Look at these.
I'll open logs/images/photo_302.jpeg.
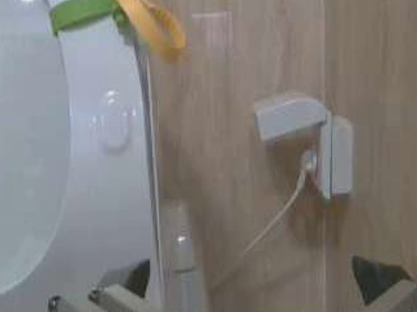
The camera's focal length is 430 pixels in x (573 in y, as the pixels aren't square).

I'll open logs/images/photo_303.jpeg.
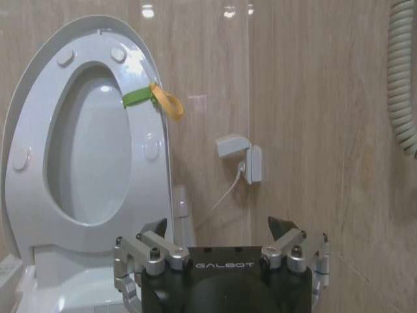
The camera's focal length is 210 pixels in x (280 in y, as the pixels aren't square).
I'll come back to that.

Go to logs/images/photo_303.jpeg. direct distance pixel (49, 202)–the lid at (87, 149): 12.7 cm
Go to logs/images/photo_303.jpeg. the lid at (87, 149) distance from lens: 55.3 cm
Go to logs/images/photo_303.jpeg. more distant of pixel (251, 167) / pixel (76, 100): Pixel (251, 167)
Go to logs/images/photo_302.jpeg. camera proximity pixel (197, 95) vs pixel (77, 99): Pixel (77, 99)
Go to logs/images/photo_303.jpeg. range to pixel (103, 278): 49.6 cm
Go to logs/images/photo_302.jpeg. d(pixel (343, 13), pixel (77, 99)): 47.3 cm
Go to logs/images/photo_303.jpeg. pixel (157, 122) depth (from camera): 51.1 cm
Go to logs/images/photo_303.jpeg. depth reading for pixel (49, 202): 48.2 cm
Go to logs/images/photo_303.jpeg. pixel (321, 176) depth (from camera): 42.6 cm
